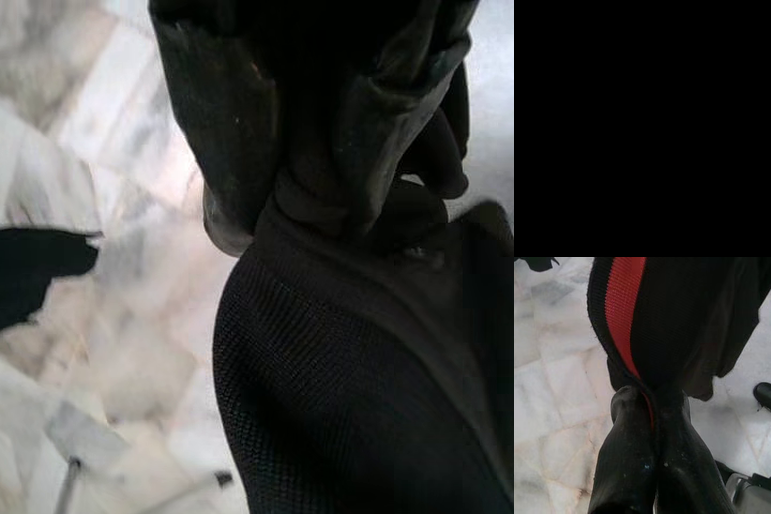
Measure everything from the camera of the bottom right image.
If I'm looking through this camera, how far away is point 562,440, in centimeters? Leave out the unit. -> 70.0
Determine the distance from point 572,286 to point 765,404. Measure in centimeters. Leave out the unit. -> 79.3
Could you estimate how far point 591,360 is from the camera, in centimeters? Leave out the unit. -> 74.9
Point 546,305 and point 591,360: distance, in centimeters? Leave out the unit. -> 30.8
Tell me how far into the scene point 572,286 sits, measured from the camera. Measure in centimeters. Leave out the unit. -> 82.9
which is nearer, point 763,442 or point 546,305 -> point 763,442
